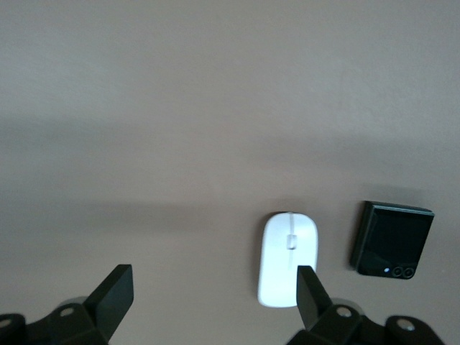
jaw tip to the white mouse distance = 14.0 centimetres
